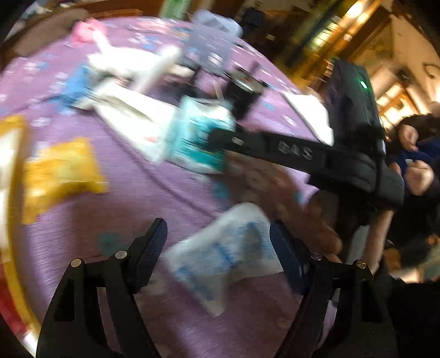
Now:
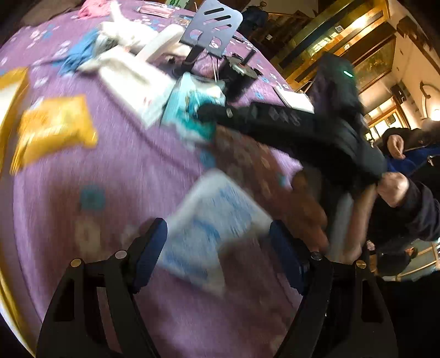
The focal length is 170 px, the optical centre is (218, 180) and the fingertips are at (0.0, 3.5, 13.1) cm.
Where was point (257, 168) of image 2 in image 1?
[272, 190]
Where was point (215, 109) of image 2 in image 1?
[223, 136]
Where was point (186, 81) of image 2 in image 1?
[190, 108]
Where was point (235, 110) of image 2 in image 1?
[245, 133]
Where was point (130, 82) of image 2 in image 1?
[131, 118]
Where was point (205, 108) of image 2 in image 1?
[213, 135]
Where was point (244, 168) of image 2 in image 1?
[259, 194]
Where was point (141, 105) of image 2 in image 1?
[144, 142]
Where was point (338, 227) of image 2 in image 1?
[354, 252]
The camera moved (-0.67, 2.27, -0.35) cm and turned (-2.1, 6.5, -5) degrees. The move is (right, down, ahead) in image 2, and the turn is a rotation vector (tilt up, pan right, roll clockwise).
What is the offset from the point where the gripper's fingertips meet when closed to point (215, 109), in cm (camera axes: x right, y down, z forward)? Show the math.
Same point in image 1: (223, 136)
Lens distortion: too large to triangulate
Depth by eye ≈ 14.6 cm
Right of the camera ≈ -0.3 cm
Down from the camera ≈ -6.5 cm
From the fingertips = (right, down, depth) − fingertips = (-0.3, -6.5, 14.6) − (0.0, 3.5, 13.1) = (-0.3, -10.0, 1.5) cm
Would the fingertips close on that exact spot? no
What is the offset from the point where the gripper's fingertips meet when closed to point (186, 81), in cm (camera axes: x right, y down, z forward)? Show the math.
Same point in image 1: (190, 108)
Lens distortion: too large to triangulate
Depth by eye ≈ 14.9 cm
Right of the camera ≈ -3.2 cm
Down from the camera ≈ -10.0 cm
From the fingertips = (right, down, depth) − fingertips = (-3.2, -10.0, 14.9) − (0.0, 3.5, 13.1) = (-3.2, -13.5, 1.8) cm
Would the fingertips close on that exact spot? no
